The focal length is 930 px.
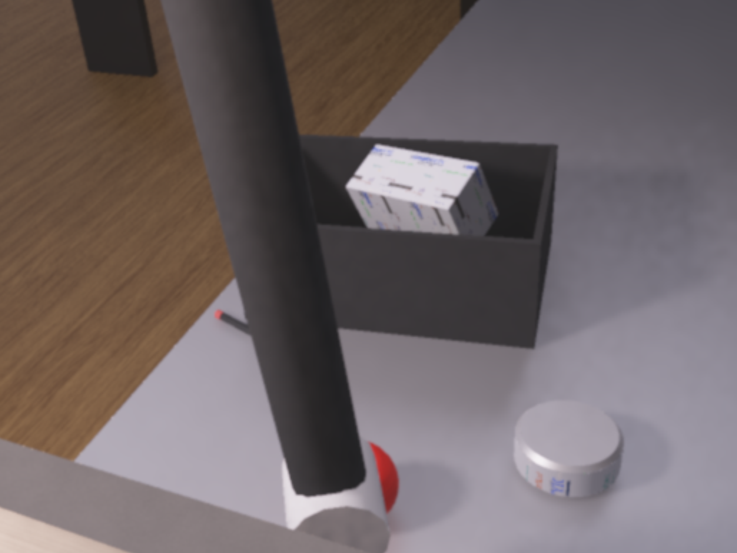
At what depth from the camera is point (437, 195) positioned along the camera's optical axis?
0.912 meters

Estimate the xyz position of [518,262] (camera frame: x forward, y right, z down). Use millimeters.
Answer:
(874, 137, -12)

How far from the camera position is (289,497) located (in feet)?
1.892

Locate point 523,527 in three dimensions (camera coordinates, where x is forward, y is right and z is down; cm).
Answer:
(74.2, 12.0, 19.6)

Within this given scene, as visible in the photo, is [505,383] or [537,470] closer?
[537,470]

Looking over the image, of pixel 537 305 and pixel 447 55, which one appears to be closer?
pixel 537 305

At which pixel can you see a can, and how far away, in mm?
[568,449], 762 mm

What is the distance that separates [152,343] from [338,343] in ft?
5.996

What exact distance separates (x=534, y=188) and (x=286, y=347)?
0.611m

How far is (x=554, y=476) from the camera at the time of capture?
75.3cm

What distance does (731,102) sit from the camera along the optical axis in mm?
1353

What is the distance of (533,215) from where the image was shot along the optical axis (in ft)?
3.490

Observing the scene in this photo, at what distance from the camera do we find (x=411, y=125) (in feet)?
4.464

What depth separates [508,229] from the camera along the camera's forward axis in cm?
108.1

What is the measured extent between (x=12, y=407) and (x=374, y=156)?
4.745 feet

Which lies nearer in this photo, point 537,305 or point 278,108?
point 278,108

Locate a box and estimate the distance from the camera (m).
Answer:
(422, 194), 0.920 m

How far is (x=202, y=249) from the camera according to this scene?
8.576ft

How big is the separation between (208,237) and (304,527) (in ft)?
7.134
